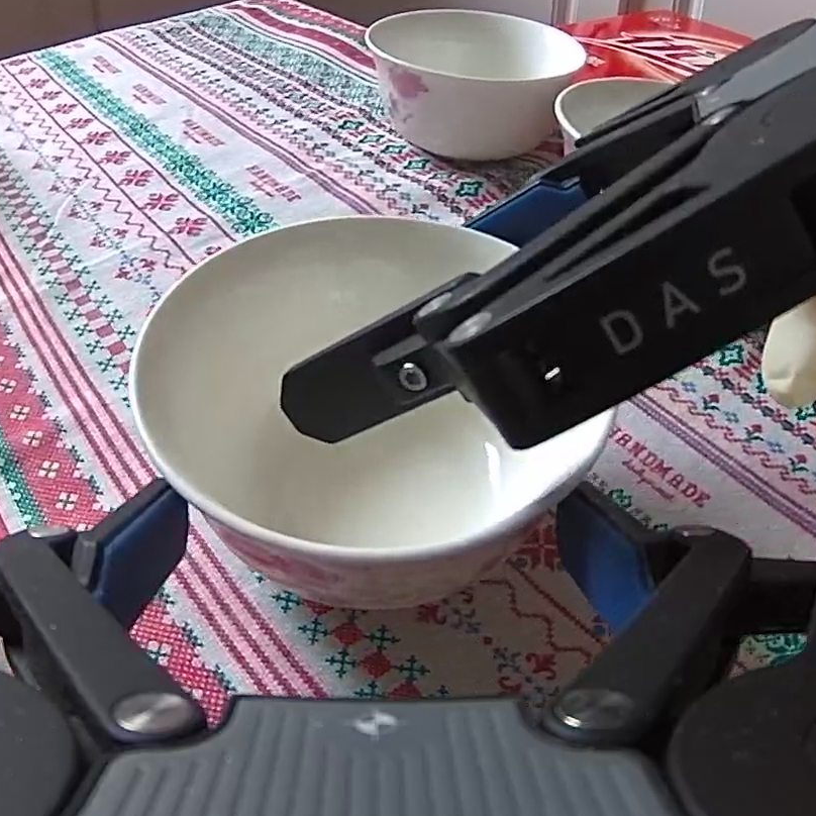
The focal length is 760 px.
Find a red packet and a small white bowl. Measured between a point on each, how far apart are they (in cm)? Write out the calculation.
Red packet: at (666, 46), depth ≈ 56.4 cm
Small white bowl: at (470, 83), depth ≈ 31.4 cm
Difference across the image ≈ 23.3 cm
Depth difference = 56.4 − 31.4 = 25.0 cm
Distance = √(difference across the image² + depth difference²) = √(23.3² + 25.0²) = 34.2 cm
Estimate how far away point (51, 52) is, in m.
0.49
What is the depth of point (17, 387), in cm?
23.5
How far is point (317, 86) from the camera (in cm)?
43.7
